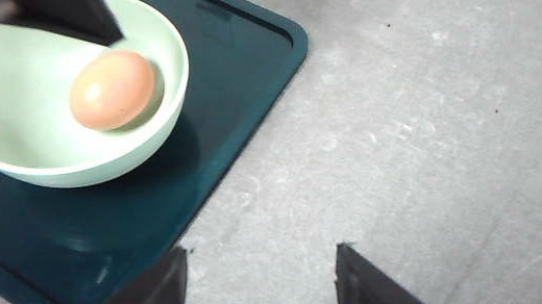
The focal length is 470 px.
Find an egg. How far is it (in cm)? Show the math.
Location: (114, 86)
Opposite edges: (80, 122), (144, 58)
Apparent size = √((144 - 80)² + (122 - 58)²) = 91 px
Actual size ≈ 5.7 cm
Distance = focal length × actual size / apparent size = 470 × 5.7 / 91 = 29.4 cm
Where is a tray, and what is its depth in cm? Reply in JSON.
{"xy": [56, 250], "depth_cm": 27.6}
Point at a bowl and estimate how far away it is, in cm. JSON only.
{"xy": [9, 76], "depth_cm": 30.0}
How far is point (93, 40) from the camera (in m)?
0.253
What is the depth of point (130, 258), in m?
0.275
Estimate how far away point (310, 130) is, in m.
0.330
